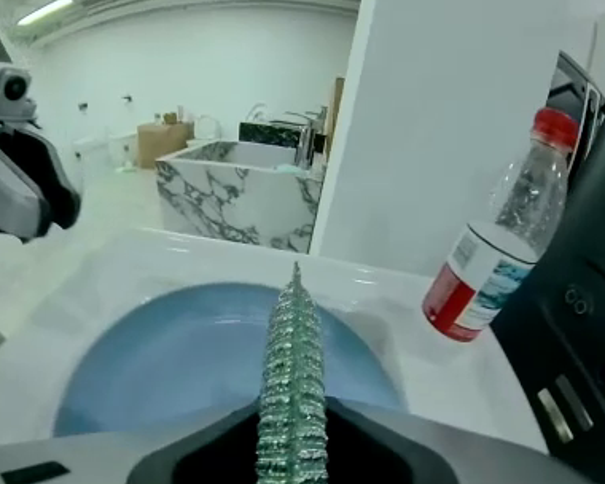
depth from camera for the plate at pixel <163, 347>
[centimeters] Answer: Approx. 16.3 centimeters.
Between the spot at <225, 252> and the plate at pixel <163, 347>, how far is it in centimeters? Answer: Approx. 13.8 centimeters.
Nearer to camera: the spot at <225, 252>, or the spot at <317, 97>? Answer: The spot at <225, 252>.
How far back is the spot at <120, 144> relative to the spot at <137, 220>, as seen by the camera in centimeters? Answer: Approx. 125.4 centimeters.
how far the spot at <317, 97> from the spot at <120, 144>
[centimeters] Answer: Approx. 328.9 centimeters.
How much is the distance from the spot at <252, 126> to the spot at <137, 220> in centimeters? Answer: Approx. 162.7 centimeters.
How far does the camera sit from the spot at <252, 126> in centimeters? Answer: Approx. 137.0 centimeters.
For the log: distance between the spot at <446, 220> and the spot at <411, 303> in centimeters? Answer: Approx. 13.3 centimeters.
